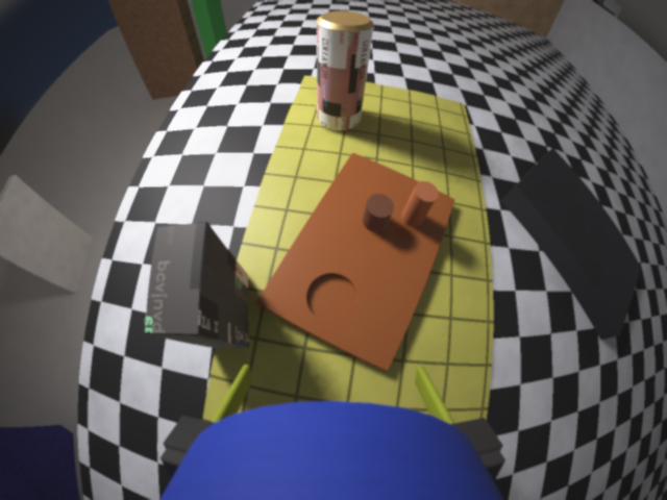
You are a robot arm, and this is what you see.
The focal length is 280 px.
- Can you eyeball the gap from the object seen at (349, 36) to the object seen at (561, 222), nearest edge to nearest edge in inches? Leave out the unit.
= 7.5
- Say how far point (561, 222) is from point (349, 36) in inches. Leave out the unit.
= 11.4
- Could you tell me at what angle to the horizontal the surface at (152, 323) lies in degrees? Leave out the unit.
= 0
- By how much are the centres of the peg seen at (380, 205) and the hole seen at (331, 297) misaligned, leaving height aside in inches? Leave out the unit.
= 3.1
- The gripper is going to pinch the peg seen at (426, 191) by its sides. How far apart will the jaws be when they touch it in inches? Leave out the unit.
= 0.8
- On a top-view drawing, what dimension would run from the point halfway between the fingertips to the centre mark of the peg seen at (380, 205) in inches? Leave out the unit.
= 5.3
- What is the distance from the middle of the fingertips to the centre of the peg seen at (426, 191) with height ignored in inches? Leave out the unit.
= 6.1
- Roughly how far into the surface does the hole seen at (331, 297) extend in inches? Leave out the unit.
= 0.2
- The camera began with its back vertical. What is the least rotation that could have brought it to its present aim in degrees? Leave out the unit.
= 67
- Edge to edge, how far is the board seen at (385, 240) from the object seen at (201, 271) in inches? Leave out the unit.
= 0.4
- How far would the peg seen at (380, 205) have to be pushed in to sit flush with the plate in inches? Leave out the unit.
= 1.1
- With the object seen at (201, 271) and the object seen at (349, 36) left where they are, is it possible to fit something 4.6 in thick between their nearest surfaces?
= Yes.
